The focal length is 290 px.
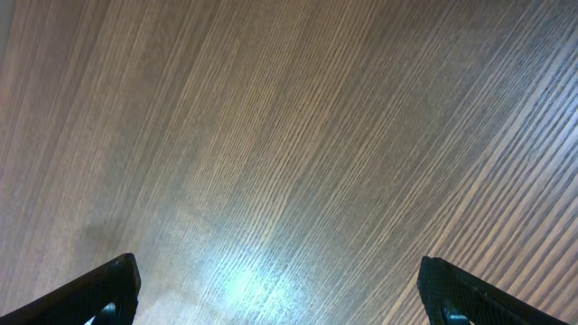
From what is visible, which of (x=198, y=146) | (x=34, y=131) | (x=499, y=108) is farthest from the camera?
(x=34, y=131)

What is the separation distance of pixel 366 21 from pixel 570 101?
0.493 ft

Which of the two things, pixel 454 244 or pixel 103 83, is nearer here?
pixel 454 244

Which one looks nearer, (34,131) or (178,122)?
(178,122)

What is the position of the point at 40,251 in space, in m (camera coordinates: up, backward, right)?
(-0.111, -0.358, -0.304)

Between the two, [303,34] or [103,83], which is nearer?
[303,34]

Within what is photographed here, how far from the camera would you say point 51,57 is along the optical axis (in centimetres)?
32.1

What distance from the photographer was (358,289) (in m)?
0.250

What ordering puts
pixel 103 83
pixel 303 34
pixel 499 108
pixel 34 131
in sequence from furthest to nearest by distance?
pixel 34 131, pixel 103 83, pixel 303 34, pixel 499 108

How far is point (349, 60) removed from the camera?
23.4cm

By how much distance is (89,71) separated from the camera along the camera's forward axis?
1.010ft

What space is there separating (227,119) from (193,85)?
4.7cm

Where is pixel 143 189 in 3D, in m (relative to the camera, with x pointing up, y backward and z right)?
(-0.029, -0.304, -0.149)

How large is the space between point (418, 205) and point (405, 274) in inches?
2.32

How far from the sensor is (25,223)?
1.181 ft

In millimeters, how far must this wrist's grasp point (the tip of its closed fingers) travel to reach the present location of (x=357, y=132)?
165

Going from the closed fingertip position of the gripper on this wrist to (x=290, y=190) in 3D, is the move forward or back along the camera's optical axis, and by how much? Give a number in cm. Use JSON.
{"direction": "forward", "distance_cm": 16.4}

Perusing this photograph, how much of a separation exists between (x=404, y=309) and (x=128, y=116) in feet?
1.033

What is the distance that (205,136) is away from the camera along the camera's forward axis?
0.277m

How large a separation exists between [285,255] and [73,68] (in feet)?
0.984

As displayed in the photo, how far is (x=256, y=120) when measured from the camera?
10.26 inches

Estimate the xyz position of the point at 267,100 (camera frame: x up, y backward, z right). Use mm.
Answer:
(53, -256, -16)

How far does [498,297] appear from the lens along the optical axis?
65 millimetres

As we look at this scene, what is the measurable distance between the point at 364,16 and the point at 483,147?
0.439ft

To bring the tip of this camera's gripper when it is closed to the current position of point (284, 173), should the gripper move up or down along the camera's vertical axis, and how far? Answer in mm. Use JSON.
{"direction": "up", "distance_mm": 24}

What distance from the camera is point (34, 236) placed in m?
0.358

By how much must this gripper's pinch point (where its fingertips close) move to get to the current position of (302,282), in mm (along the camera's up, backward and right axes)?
(-74, -169, 14)
